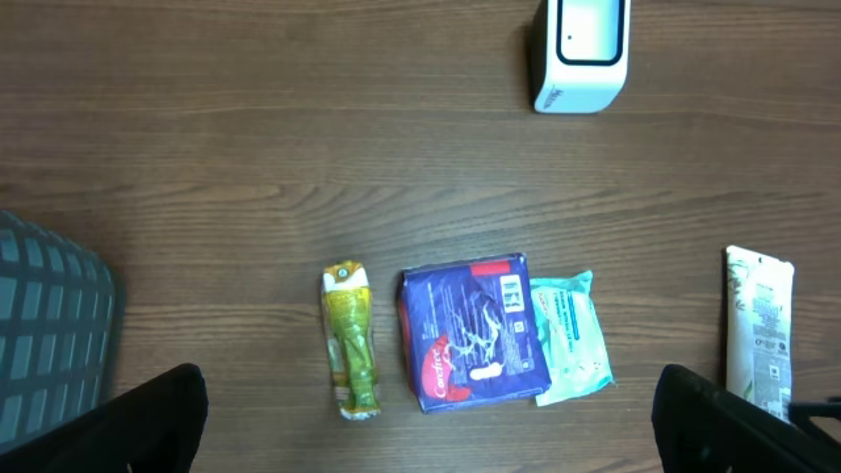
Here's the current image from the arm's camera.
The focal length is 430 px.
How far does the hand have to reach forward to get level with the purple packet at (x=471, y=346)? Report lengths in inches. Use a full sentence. The forward distance from the fingertips along the tool axis to the purple packet at (x=471, y=346) is 8.9 in.
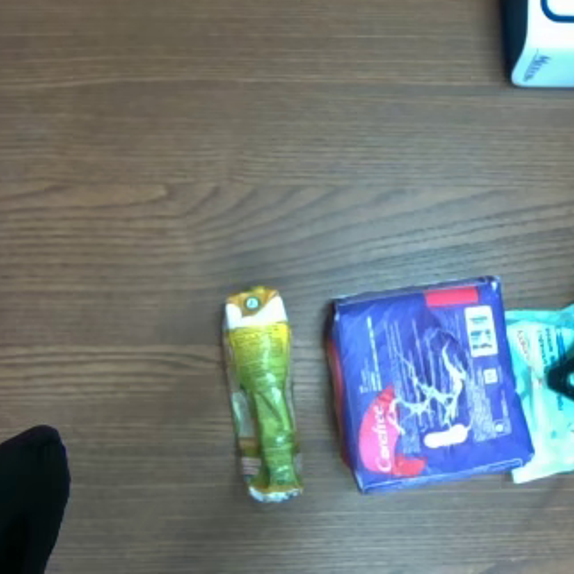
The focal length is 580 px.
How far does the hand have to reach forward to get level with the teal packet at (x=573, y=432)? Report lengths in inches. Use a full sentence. The forward distance from the fingertips along the tool axis to the teal packet at (x=573, y=432) is 9.7 in.
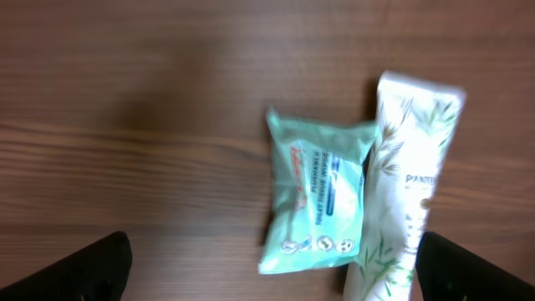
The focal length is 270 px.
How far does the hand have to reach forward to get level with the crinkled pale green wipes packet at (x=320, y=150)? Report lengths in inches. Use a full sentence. The forward distance from the fingertips along the tool axis to the crinkled pale green wipes packet at (x=320, y=150) is 3.6 in.
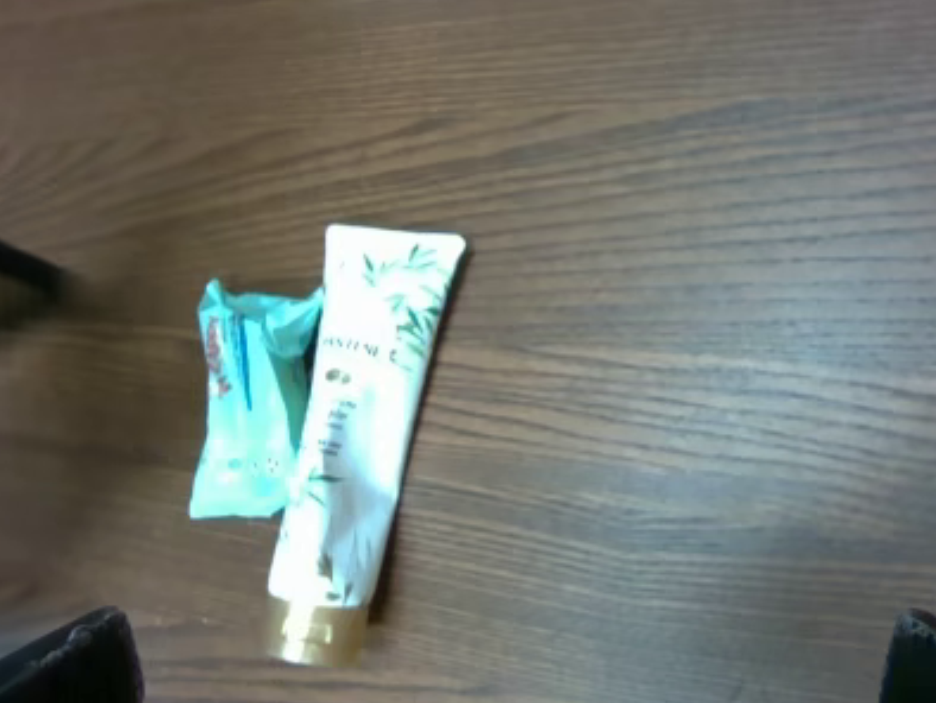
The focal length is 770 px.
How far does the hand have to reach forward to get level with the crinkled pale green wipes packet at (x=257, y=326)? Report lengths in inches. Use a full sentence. The forward distance from the fingertips along the tool axis to the crinkled pale green wipes packet at (x=257, y=326) is 11.5 in.
